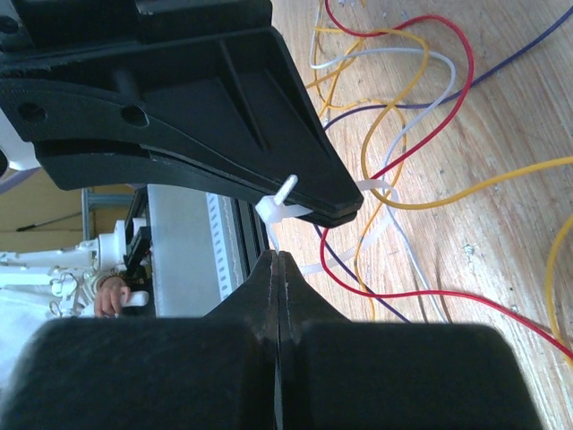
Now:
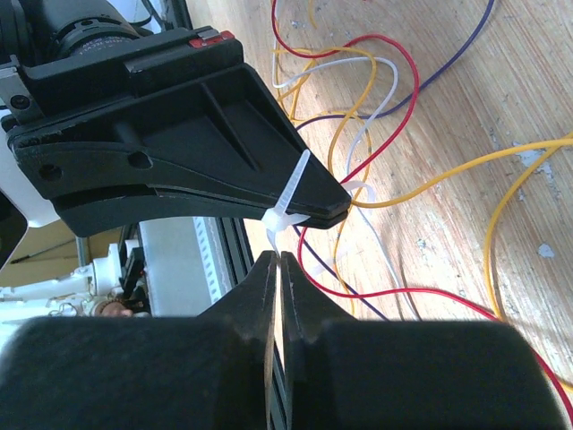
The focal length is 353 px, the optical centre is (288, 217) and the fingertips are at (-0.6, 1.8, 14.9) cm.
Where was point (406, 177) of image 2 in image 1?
[459, 176]
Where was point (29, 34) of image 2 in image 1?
out of view
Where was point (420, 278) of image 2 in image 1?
[463, 286]
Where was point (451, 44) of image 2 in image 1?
[533, 28]
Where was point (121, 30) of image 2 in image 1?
out of view
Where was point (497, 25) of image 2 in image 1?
out of view
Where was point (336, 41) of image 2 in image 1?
[389, 22]
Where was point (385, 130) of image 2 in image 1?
[438, 122]
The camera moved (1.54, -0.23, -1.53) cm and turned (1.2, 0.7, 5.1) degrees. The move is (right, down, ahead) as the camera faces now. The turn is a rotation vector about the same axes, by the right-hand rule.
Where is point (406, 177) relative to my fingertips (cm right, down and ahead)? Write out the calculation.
Same point in image 1: (459, 176)
Lens distortion: small
Corrected for the turn = (459, 176) rotated by (-1.2, -0.7, -5.1) degrees = (449, 169)
Parallax in x = 449 - 406 = 43 px
Pixels from centre = 449 - 288 = 161 px
Depth = (focal length · move right - pixels from centre · move ahead) / parallax = (353 · 1.54 - 161 · (-1.53)) / 43 = (543.62 - (-246.33)) / 43 = 789.95 / 43 = 18.4 cm
Right of the camera = (x - centre x) · depth / focal length = (406 - 288) · 18.4 / 353 = 6.2 cm
Down from the camera = (y - centre y) · depth / focal length = (177 - 217) · 18.4 / 353 = -2.1 cm
Offset = (right, down, depth) - fingertips = (6.2, -2.1, 18.4) - (-0.6, 1.8, 14.9) = (6.8, -3.9, 3.5) cm
Would closing now pinch that exact spot? no
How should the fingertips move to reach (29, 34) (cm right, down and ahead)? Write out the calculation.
Same point in image 1: out of view, so can't triangulate
Estimated depth ≈ 17.9 cm
Right of the camera ≈ -13.4 cm
Down from the camera ≈ -9.4 cm
Offset = (right, down, depth) - fingertips = (-13.4, -9.4, 17.9) - (-0.6, 1.8, 14.9) = (-12.8, -11.2, 3.0) cm
Would closing now pinch that exact spot? no
